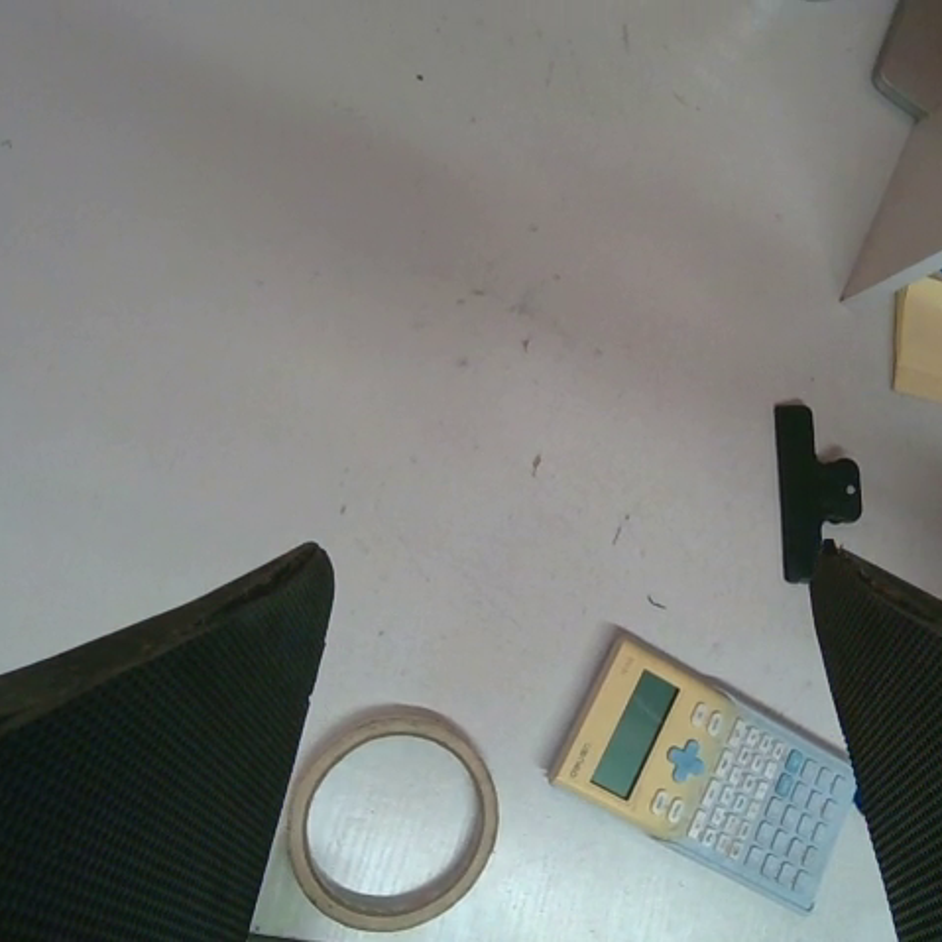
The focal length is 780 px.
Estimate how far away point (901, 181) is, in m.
0.479
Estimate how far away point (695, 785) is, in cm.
38.7
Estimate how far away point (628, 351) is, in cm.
42.1
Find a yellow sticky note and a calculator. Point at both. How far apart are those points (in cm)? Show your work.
Yellow sticky note: pixel (935, 307), depth ≈ 48.5 cm
Calculator: pixel (746, 795), depth ≈ 39.4 cm
Offset in the image plane ≈ 30.3 cm
Depth offset = 48.5 - 39.4 = 9.1 cm
Total distance = √(offset in the image plane² + depth offset²) = √(30.3² + 9.1²) = 31.6 cm
